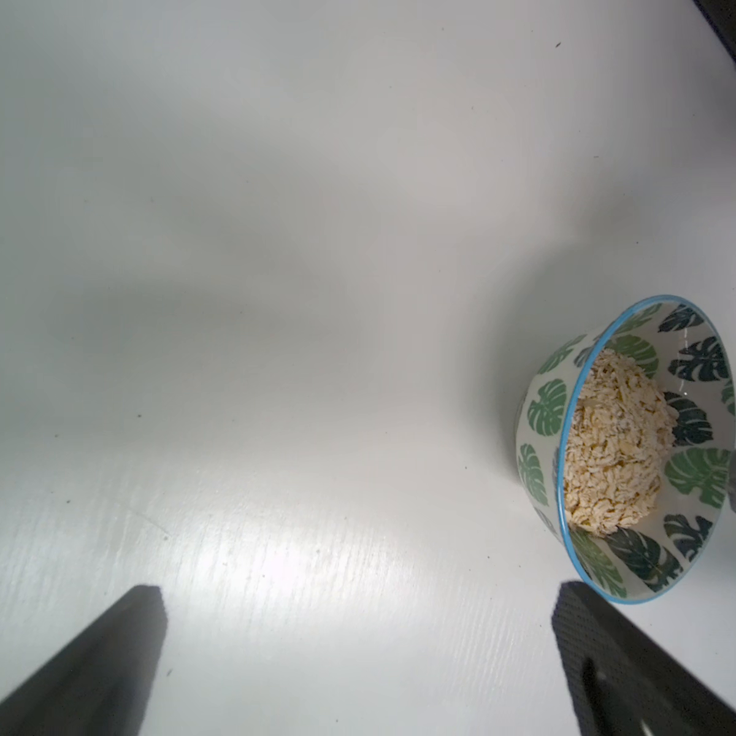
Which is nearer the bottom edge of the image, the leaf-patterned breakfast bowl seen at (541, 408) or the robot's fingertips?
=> The robot's fingertips.
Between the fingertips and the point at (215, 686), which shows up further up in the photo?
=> The fingertips.
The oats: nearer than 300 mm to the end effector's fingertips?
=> Yes.
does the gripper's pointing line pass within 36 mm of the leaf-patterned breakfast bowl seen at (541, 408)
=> No.
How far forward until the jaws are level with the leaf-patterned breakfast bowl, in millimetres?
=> 81
